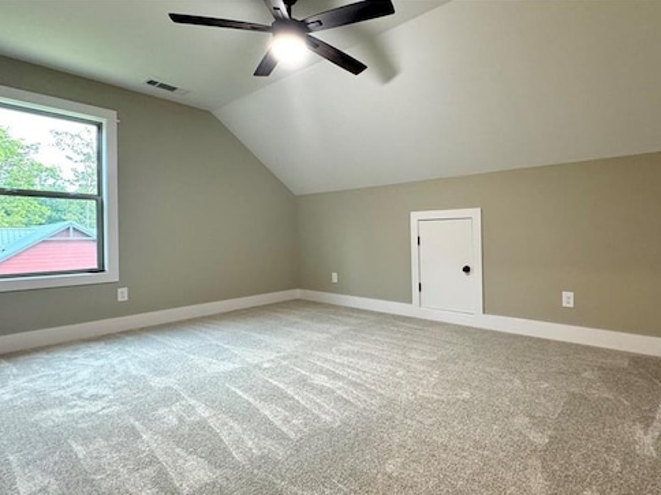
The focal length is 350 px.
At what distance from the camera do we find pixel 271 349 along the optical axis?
2924mm

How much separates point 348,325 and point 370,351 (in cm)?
82

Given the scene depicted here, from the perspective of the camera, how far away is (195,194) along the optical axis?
4213 millimetres

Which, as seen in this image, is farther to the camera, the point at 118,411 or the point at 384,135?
the point at 384,135

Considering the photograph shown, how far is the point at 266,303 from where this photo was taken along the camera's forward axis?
4.82 metres

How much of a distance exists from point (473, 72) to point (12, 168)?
3.82m

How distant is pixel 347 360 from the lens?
2.60 m

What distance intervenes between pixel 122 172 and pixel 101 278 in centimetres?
106

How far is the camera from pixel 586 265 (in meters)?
2.72

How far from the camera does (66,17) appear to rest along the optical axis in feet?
8.27

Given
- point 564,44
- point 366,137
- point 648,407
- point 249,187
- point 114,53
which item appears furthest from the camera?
point 249,187

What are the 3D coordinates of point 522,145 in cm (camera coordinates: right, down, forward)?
(164, -87, 286)

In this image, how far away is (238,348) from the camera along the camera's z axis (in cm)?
299

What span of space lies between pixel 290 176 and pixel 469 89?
272cm

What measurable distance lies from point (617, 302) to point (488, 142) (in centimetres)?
167

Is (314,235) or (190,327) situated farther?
(314,235)

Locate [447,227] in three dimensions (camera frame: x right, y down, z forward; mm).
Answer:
(1240, -217, 3601)

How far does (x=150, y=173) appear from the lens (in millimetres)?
3885

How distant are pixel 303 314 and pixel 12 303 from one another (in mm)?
2537

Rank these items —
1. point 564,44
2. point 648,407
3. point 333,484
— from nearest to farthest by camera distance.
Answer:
point 333,484, point 648,407, point 564,44

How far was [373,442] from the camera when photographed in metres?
1.56

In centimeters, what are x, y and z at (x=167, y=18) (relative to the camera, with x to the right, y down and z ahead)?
(-110, -157, 251)

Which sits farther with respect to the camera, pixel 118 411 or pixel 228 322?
pixel 228 322
